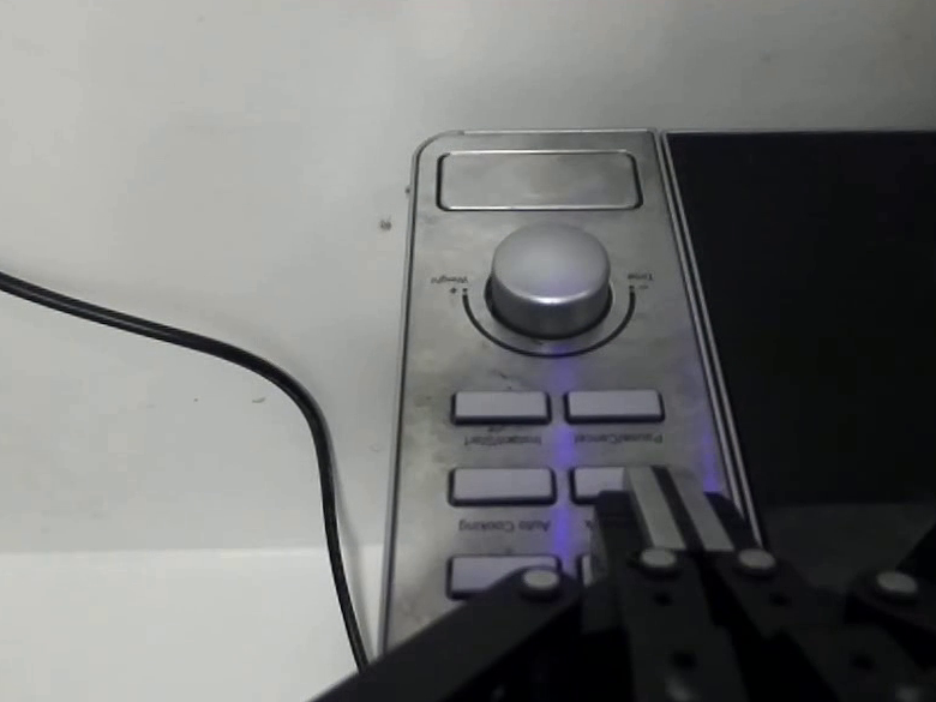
[request] 1.7 inches of clearance, enough for the round knob?
[reply] yes
